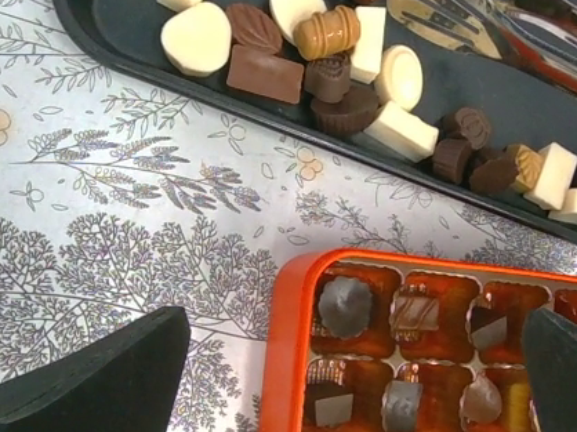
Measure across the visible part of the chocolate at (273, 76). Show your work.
Real span ~ 3.5 cm
Opposite edges: (230, 64), (301, 84)
Span in the image = sqrt((301 - 230)**2 + (84 - 64)**2) = 74 px
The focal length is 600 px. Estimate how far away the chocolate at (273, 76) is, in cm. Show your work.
Distance = focal length * real span / span in the image = 600 * 3.5 / 74 = 28.4 cm
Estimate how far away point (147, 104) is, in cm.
28.4
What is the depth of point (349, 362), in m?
0.301
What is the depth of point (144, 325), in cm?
12.7
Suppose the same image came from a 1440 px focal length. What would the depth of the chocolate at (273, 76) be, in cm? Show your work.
Distance = focal length * real span / span in the image = 1440 * 3.5 / 74 = 68.1 cm
